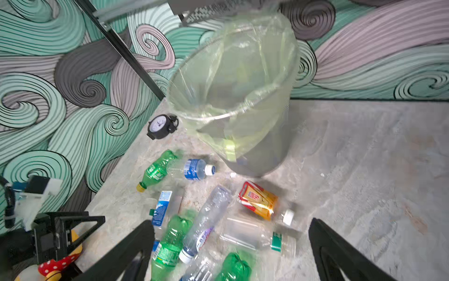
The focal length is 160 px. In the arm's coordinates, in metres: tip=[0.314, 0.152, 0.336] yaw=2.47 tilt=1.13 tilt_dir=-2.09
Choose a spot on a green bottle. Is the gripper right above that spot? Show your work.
Green bottle: at (166, 255)
Going straight down, the gripper lands at: (274, 253)
Error right in the picture: about -0.250 m
Error up in the picture: about -0.001 m
Picture right, in the arm's axes = (cos(yaw), sin(yaw)) = (cos(2.47), sin(2.47)) = (-0.783, 0.622)
Picture up, in the arm's axes = (-sin(yaw), cos(yaw)) = (-0.622, -0.783)
Move = error right * picture right + error up * picture up = -0.250 * (-0.783, 0.622) + (-0.001) * (-0.622, -0.783) = (0.196, -0.155) m
Goal = tip + move = (0.314, 0.152) + (0.196, -0.155) = (0.510, -0.003) m
Distance to move = sqrt(0.196^2 + (-0.155)^2) = 0.250 m
Lined up (within 0.02 m)? 0.250 >= 0.02, so no
